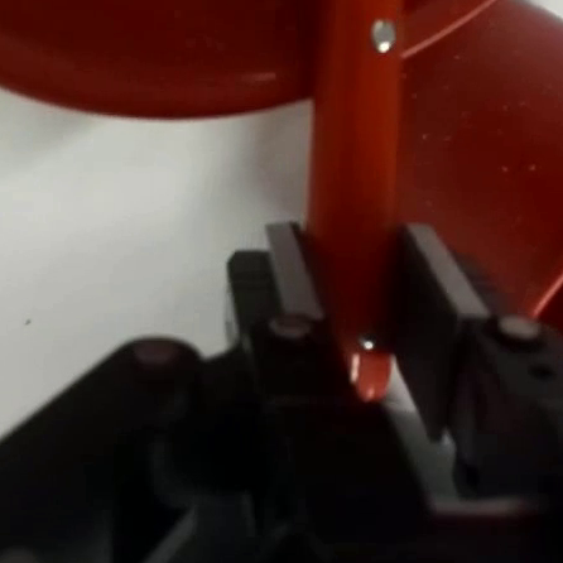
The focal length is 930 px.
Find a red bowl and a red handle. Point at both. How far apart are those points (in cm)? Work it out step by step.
Red bowl: pixel (120, 0), depth ≈ 15.1 cm
Red handle: pixel (361, 32), depth ≈ 15.1 cm
Gap in the image plane ≈ 4.0 cm
Depth gap = 15.1 - 15.1 = 0.0 cm
Straight-line distance = √(gap in the image plane² + depth gap²) = √(4.0² + 0.0²) = 4.0 cm
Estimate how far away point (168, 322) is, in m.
0.266
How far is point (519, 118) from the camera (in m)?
0.204
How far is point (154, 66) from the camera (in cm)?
14.4
